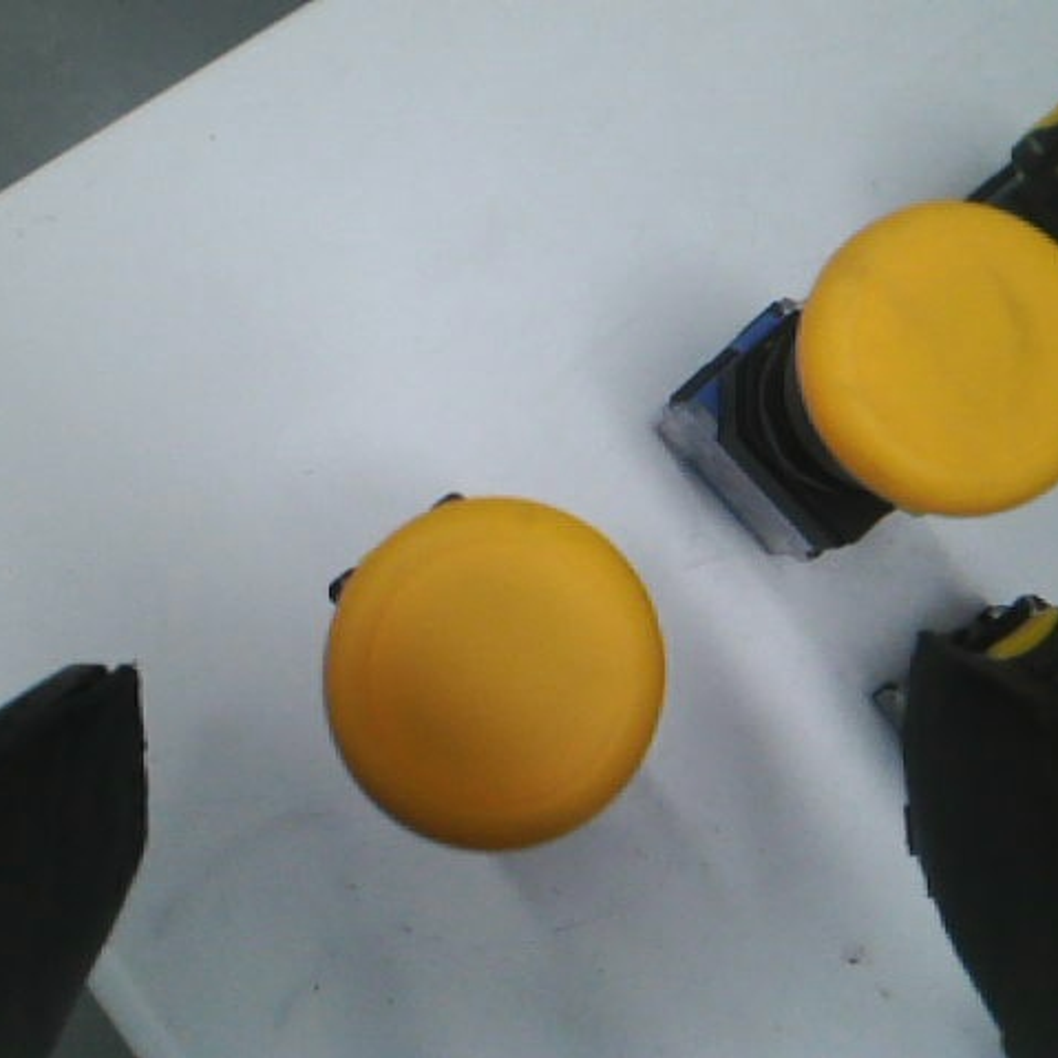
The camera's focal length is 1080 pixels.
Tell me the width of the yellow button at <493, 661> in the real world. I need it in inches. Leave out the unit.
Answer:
1.5
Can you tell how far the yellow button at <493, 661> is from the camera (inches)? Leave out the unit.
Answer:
4.7
